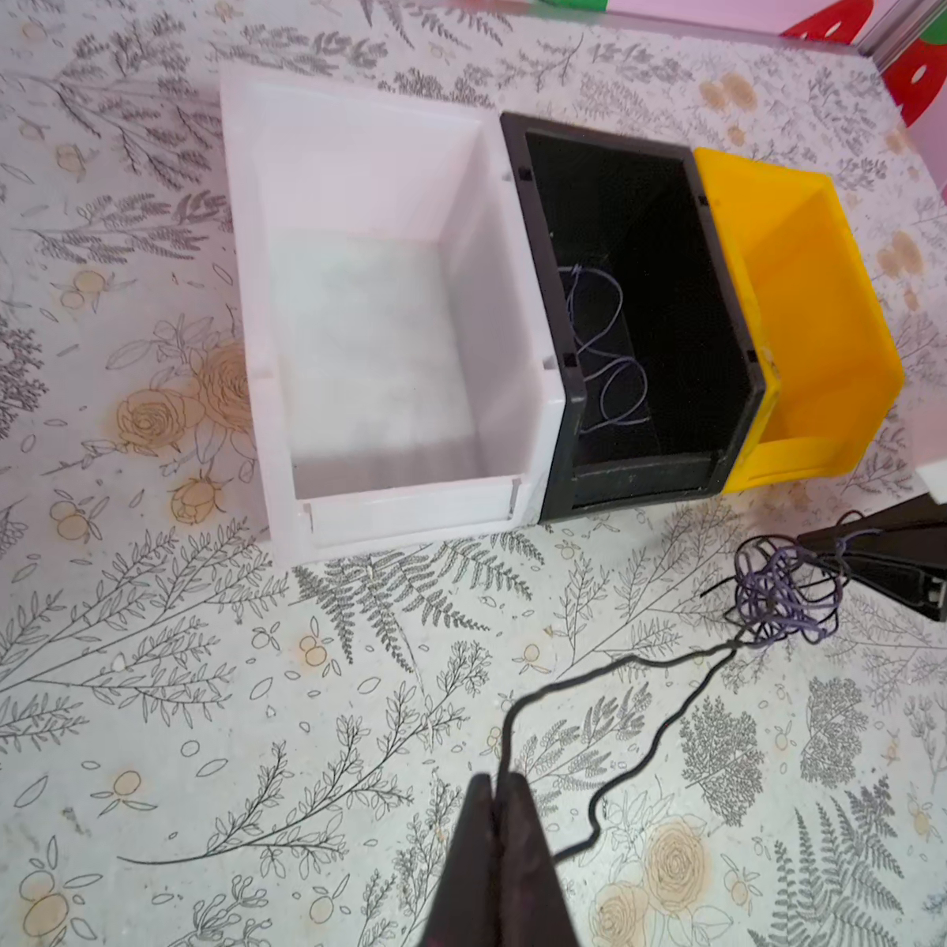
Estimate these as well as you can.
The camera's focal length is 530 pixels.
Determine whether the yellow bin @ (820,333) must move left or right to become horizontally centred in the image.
left
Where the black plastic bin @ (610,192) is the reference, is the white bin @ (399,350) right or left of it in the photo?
left
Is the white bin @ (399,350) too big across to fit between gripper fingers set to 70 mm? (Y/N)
Y
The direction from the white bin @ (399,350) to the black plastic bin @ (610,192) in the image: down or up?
up
